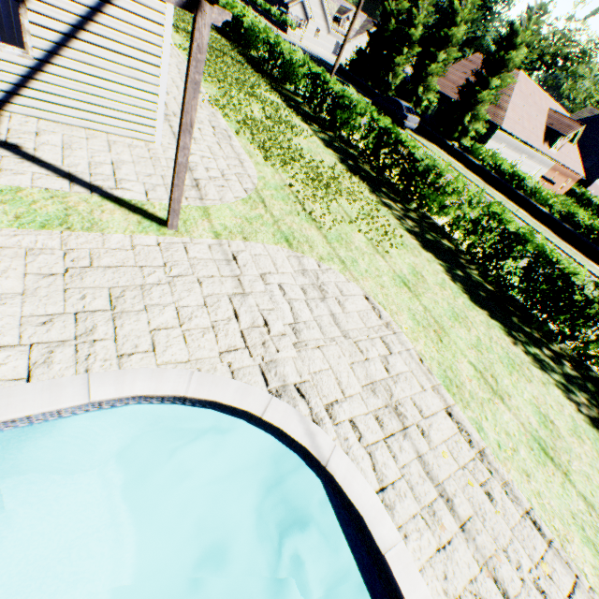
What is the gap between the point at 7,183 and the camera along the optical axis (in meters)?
4.39

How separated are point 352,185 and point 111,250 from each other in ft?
27.6

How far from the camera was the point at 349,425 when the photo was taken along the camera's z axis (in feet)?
13.0

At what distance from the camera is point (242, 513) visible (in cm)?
539

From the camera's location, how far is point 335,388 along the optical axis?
14.0 ft

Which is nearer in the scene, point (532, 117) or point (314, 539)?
point (314, 539)

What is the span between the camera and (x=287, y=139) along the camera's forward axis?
10938 millimetres

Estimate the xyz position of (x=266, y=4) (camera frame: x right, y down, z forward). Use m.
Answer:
(-5.56, -49.45, 50.16)

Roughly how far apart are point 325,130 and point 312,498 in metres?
15.1

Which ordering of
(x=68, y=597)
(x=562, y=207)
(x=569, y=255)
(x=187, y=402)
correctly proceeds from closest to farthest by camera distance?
1. (x=187, y=402)
2. (x=68, y=597)
3. (x=569, y=255)
4. (x=562, y=207)

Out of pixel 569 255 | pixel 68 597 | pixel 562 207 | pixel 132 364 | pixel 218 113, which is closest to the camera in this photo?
pixel 132 364

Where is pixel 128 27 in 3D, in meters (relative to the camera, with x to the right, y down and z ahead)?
(-3.06, -4.87, 5.37)

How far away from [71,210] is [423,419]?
6220 millimetres

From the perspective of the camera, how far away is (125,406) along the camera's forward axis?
338cm

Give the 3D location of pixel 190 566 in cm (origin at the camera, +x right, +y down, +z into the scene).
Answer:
(-168, 412, 461)

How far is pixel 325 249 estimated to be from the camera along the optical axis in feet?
22.3

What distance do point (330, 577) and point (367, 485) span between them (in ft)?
5.16

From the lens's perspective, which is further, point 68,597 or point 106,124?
point 106,124

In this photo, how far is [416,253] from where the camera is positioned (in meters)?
8.79

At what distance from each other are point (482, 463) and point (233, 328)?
13.6 ft

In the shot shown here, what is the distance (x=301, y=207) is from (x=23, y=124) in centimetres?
566

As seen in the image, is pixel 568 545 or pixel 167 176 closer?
pixel 568 545

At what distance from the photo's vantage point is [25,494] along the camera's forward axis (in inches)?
161
